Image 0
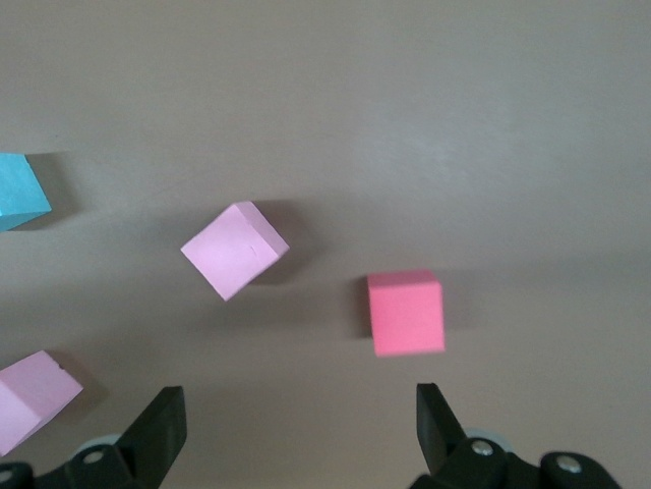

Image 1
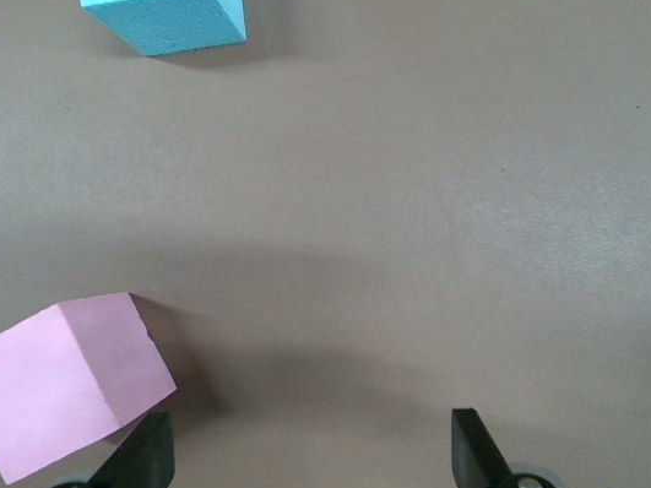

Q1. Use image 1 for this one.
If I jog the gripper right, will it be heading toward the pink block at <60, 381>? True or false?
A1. False

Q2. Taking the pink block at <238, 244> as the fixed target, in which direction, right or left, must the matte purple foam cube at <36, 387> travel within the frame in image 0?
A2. Right

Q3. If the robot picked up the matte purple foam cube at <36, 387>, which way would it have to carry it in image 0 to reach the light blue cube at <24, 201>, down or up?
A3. Up

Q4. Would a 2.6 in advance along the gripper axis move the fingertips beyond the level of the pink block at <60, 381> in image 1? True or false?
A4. True

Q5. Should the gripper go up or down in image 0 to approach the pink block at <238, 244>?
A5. Up

